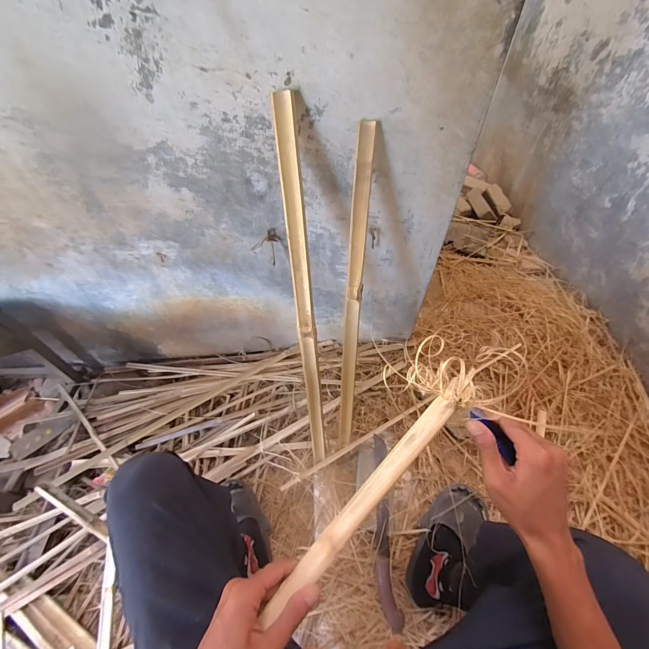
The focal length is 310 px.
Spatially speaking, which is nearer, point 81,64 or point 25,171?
point 81,64

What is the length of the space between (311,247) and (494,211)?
1.220 meters

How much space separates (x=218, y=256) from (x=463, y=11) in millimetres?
632

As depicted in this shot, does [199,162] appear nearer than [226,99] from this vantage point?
No

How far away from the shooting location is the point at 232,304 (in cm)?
91.8

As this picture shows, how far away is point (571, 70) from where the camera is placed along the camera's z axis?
45.41 inches

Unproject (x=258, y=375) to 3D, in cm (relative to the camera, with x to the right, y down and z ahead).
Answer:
(-22.0, 16.9, 102.9)

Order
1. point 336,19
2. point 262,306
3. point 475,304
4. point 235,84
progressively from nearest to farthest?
1. point 336,19
2. point 235,84
3. point 262,306
4. point 475,304

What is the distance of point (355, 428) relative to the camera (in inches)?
37.33

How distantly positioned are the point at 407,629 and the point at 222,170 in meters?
1.055

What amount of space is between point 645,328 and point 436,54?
1.025 metres

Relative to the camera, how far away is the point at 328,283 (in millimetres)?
873

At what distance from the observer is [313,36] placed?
45.4cm

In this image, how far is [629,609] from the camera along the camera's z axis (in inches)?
14.19

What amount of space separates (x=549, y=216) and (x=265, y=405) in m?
1.392

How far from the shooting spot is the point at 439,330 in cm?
115.3

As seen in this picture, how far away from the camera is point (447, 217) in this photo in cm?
71.2

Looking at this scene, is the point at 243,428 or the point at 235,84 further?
the point at 243,428

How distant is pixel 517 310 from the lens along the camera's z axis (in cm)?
115.5

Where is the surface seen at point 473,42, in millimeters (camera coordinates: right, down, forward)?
(227, -428, 470)

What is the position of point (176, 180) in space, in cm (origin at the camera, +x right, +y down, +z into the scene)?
(-29.5, -28.7, 61.6)

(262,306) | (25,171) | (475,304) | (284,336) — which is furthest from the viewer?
(475,304)

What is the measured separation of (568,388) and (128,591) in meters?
1.165
